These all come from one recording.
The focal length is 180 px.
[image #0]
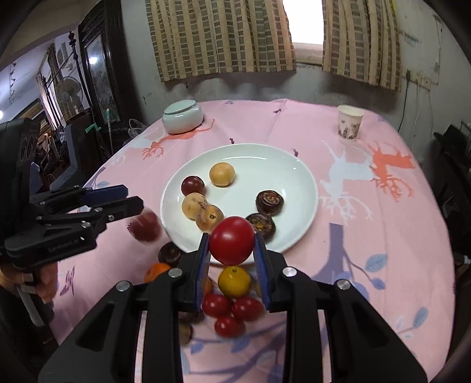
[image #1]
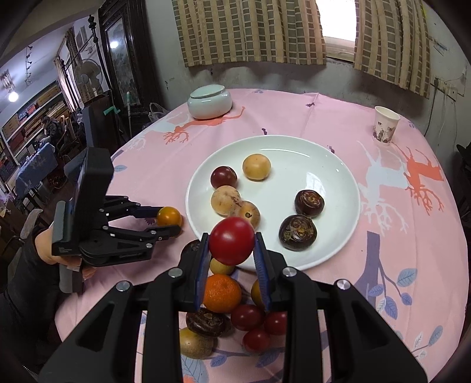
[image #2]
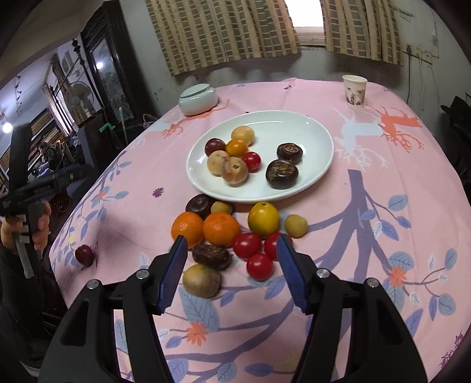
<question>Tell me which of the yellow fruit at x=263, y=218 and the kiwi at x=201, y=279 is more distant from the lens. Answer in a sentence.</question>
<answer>The yellow fruit is the farther one.</answer>
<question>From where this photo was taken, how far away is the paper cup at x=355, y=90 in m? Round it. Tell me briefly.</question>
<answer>0.33 metres from the camera.</answer>
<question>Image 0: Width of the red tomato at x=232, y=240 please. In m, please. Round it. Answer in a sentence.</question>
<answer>I'd say 0.03 metres.</answer>
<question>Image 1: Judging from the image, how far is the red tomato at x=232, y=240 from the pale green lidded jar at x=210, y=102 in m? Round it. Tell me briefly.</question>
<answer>Roughly 0.47 metres in a straight line.</answer>
